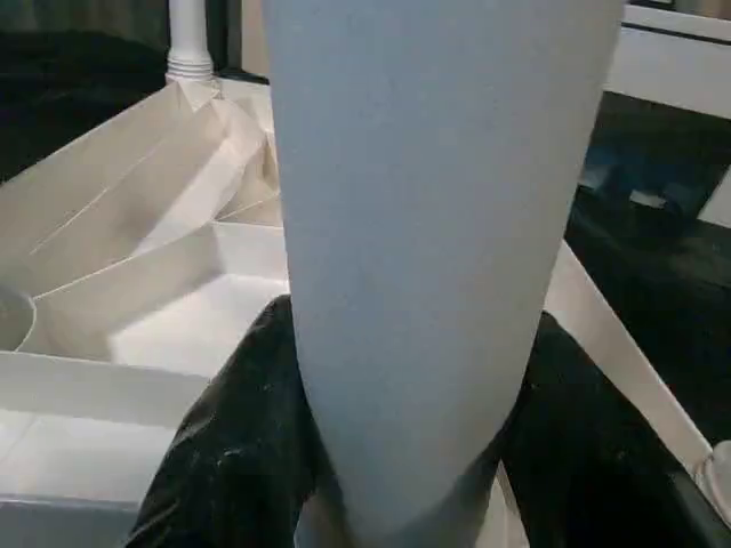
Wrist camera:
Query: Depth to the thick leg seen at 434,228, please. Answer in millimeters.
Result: Close to 49mm.
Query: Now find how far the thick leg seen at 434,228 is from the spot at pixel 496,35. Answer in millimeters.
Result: About 19mm, straight-line.
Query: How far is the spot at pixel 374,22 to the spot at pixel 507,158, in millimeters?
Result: Looks like 19mm.
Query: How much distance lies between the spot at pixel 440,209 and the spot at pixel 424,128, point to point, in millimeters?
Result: Just about 9mm.
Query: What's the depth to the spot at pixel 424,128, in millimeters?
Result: 44mm or so.
